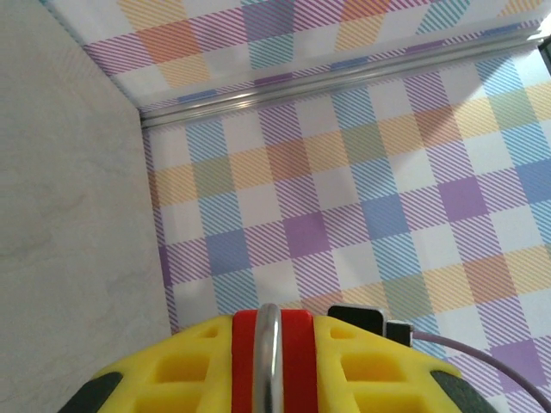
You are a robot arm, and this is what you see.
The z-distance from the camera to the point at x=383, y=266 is 72.1cm.
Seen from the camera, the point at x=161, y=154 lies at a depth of 78.9cm.
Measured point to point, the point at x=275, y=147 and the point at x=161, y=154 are 26.6cm apart.
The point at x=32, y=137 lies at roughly 35.1cm from the camera.
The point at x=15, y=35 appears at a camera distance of 36.1cm.
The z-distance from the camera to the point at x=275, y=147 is 78.4cm.
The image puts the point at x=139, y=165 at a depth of 65.4cm.
